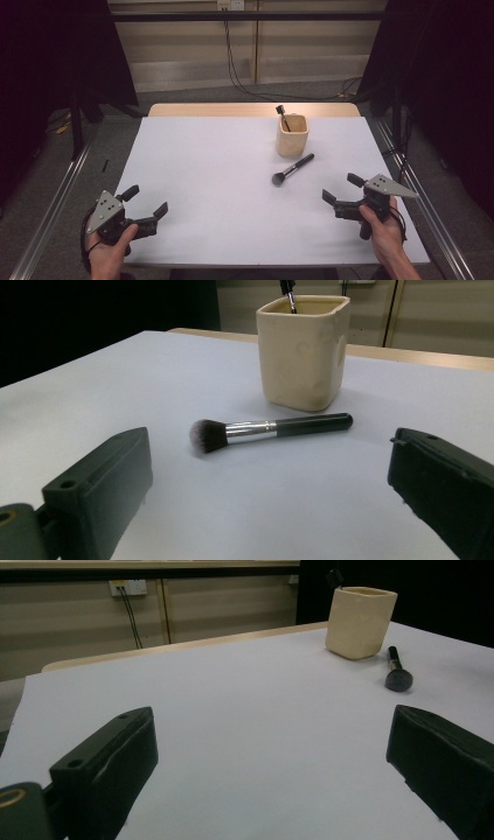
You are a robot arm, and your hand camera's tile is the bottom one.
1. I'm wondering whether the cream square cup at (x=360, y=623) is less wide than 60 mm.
no
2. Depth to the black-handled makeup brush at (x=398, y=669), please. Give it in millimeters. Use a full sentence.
The range from the camera to the black-handled makeup brush at (x=398, y=669) is 351 mm.
